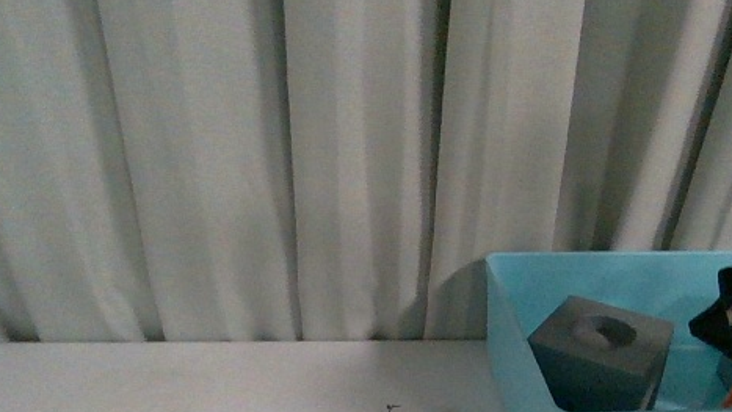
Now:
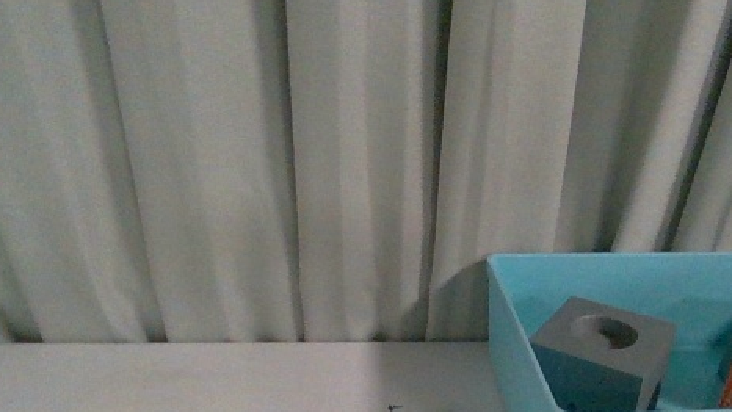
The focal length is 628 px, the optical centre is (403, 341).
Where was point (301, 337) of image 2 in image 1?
[300, 336]
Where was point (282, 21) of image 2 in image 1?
[280, 19]
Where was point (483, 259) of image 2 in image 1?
[481, 258]
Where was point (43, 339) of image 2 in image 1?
[40, 338]
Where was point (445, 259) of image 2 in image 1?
[444, 258]
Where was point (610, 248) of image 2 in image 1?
[609, 246]
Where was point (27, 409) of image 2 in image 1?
[24, 409]
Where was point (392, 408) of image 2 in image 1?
[391, 407]
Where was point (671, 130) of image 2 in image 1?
[670, 129]
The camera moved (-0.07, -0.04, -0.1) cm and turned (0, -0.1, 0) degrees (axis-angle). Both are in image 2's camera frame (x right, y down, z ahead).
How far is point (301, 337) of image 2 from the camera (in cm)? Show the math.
In image 1: (300, 336)
Lens distortion: small
Without the rotation = (300, 336) rotated by (0, 0.1, 0) degrees = (301, 336)
Parallax in y = 336 - 337 = -1 px, too small to triangulate
Estimated depth ~ 62.9 cm
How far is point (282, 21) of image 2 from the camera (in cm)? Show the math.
In image 1: (280, 19)
Lens distortion: small
Without the rotation = (280, 19) rotated by (0, 0.1, 0) degrees = (281, 19)
Parallax in y = 19 - 21 = -2 px, too small to triangulate
Estimated depth ~ 46.7 cm
